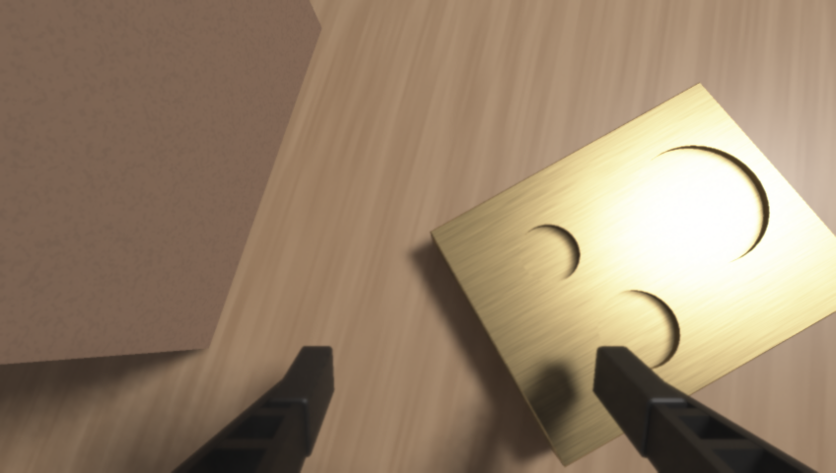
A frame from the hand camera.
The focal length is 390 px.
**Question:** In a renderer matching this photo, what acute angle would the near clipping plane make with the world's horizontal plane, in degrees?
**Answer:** 15

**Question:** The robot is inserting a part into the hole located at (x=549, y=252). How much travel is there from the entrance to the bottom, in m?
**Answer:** 0.004

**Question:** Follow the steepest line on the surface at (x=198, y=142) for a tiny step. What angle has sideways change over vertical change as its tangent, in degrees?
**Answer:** 0

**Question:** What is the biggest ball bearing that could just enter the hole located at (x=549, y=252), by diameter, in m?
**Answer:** 0.021

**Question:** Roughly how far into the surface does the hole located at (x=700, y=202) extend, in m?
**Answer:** 0.003

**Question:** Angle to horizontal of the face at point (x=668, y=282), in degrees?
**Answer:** 0

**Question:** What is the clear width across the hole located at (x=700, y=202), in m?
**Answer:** 0.045

